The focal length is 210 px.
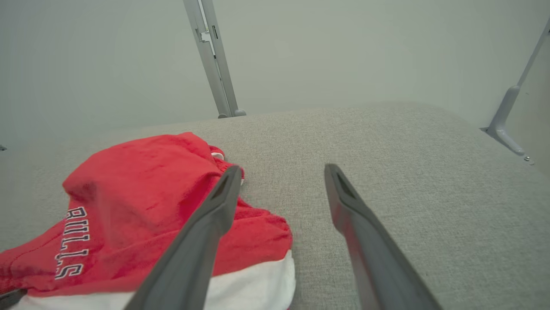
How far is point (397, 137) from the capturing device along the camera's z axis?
0.296 meters

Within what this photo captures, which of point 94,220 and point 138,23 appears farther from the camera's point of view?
point 138,23

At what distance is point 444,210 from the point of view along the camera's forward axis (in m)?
0.196

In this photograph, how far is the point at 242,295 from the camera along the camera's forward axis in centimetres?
13.3

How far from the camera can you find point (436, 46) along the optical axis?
0.609m

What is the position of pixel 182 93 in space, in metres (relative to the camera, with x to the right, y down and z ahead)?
(-0.305, -0.203, 0.697)

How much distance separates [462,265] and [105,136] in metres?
0.568

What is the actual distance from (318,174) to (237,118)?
0.233 meters

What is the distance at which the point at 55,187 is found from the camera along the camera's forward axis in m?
0.289

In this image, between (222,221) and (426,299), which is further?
(222,221)

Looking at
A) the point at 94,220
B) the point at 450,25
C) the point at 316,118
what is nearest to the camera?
the point at 94,220

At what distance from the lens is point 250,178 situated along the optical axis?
0.256m

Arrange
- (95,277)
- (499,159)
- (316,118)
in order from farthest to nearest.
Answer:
(316,118)
(499,159)
(95,277)

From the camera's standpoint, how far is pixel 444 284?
0.488 feet

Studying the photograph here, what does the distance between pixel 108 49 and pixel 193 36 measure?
0.267m

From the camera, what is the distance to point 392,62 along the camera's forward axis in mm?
641

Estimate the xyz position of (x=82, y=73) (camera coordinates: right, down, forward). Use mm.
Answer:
(-617, -261, 656)

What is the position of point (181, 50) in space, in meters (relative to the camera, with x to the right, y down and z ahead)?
(-0.274, -0.309, 0.620)

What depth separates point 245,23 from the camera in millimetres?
590

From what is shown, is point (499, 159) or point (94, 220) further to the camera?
point (499, 159)

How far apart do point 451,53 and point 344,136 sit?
0.601 meters

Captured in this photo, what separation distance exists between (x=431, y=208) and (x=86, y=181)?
311 mm

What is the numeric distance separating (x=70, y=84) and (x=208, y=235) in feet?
3.049
